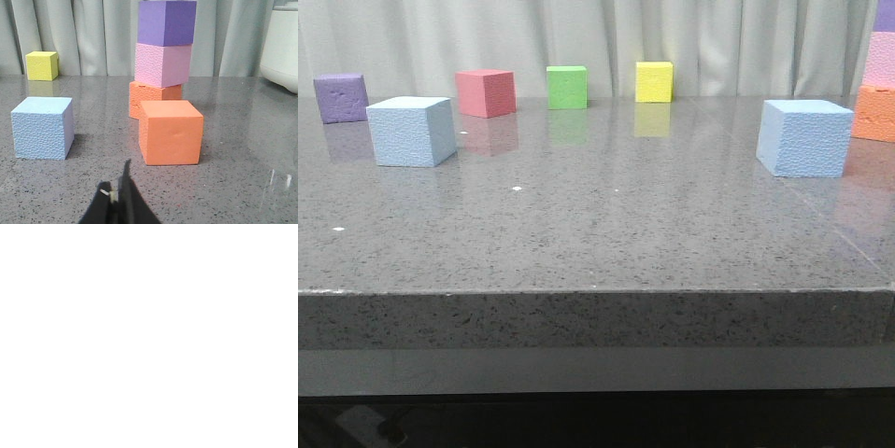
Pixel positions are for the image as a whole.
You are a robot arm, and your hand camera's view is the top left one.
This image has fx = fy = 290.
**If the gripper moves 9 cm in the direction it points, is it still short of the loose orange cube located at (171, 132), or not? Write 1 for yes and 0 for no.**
1

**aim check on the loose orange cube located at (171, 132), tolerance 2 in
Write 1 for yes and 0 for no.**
0

